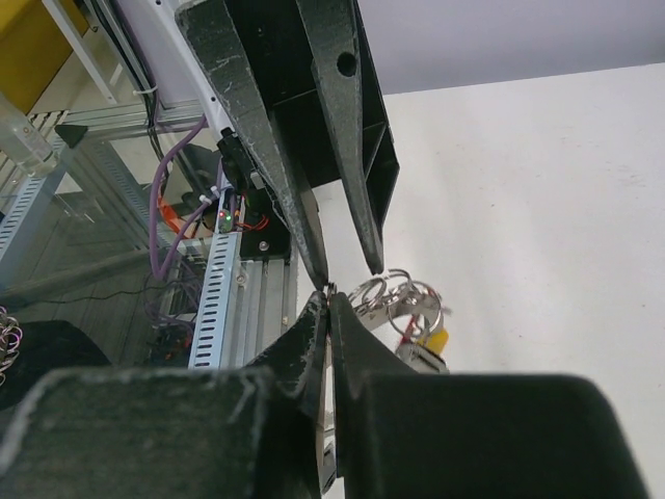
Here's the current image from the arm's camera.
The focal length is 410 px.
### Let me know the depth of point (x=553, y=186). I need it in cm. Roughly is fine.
It's roughly 57 cm from the lens.

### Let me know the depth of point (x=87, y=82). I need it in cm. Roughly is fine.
It's roughly 258 cm from the lens.

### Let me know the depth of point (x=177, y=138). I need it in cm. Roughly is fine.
It's roughly 79 cm from the lens.

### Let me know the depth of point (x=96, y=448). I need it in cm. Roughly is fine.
It's roughly 3 cm from the lens.

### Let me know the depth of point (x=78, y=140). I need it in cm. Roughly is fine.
It's roughly 77 cm from the lens.

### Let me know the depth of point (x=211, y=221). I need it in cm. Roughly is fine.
It's roughly 61 cm from the lens.

